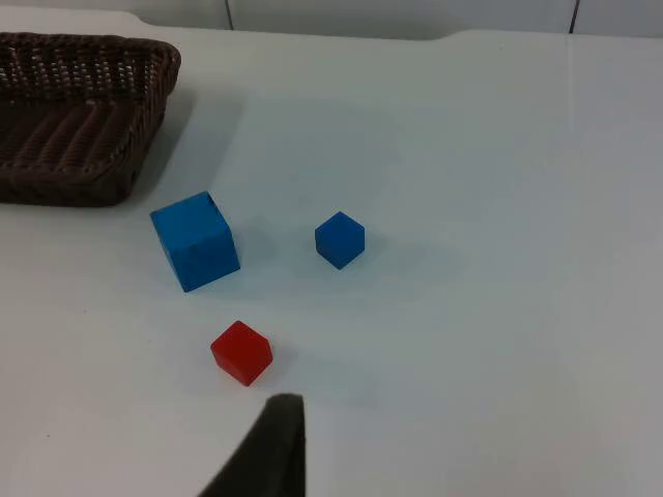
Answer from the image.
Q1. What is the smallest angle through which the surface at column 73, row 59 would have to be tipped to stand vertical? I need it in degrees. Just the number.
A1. 13

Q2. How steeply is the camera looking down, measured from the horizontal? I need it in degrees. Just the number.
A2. 48

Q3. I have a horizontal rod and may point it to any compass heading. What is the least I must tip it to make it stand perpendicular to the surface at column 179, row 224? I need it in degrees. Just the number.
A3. 90

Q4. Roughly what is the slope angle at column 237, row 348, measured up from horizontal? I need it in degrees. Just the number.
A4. 2

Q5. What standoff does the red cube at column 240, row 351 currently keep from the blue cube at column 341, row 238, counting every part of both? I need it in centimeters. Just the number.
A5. 9

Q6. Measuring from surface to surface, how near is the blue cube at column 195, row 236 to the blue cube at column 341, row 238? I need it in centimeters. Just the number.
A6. 6

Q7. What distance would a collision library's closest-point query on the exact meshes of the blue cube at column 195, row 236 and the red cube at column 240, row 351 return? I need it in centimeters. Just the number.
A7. 7

